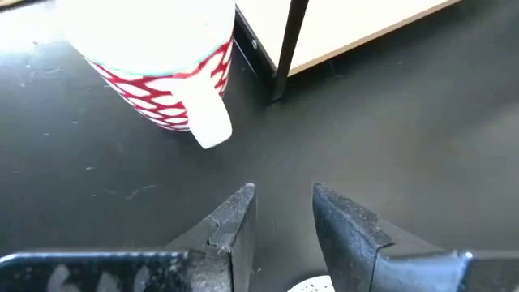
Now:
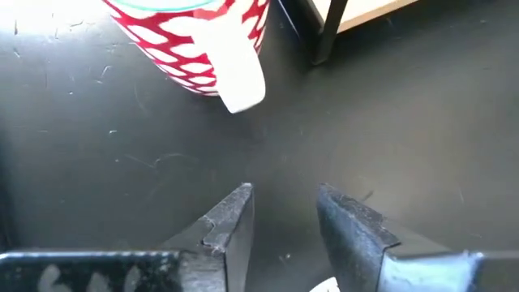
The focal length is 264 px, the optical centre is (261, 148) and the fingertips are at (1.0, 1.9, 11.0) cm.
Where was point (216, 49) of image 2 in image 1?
[190, 98]
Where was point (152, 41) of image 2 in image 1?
[136, 94]
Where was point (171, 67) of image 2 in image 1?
[149, 111]
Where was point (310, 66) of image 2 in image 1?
[269, 101]
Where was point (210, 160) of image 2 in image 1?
[183, 189]
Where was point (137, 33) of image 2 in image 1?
[123, 88]
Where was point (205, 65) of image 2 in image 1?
[180, 109]
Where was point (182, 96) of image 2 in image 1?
[157, 134]
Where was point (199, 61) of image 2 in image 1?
[175, 107]
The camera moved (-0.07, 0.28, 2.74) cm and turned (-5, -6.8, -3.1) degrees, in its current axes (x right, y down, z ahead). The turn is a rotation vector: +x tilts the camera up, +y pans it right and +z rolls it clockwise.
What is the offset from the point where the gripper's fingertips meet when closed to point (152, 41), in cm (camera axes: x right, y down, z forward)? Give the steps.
Same point in image 1: (136, 94)
Lens distortion: small
Corrected for the turn = (136, 94) rotated by (5, 6.8, 3.1) degrees = (174, 67)
Disparity in y = 67 - 41 = 26 px
Pixels from centre = 67 - 148 = -81 px
Depth = (focal length * move down - pixels from centre * move ahead) / disparity = (264 * 0.28 - (-81) * 2.74) / 26 = (73.92 - (-221.94)) / 26 = 295.86 / 26 = 11.4 cm
Right of the camera = (x - centre x) * depth / focal length = (152 - 261) * 11.4 / 264 = -4.7 cm
Down from the camera = (y - centre y) * depth / focal length = (41 - 148) * 11.4 / 264 = -4.6 cm
Offset = (right, down, depth) - fingertips = (-4.7, -4.6, 11.4) - (1.0, 1.9, 11.0) = (-5.7, -6.5, 0.4) cm
Between the fingers? no
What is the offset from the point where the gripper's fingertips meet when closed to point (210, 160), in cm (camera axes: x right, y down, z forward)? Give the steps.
Same point in image 1: (183, 189)
Lens distortion: small
Corrected for the turn = (183, 189) rotated by (5, 6.8, 3.1) degrees = (215, 162)
Disparity in x = 215 - 210 = 5 px, too small to triangulate
Depth: about 18.9 cm
Right of the camera = (x - centre x) * depth / focal length = (210 - 261) * 18.9 / 264 = -3.7 cm
Down from the camera = (y - centre y) * depth / focal length = (160 - 148) * 18.9 / 264 = 0.9 cm
Offset = (right, down, depth) - fingertips = (-3.7, 0.9, 18.9) - (1.0, 1.9, 11.0) = (-4.7, -1.0, 7.9) cm
Between the fingers? no
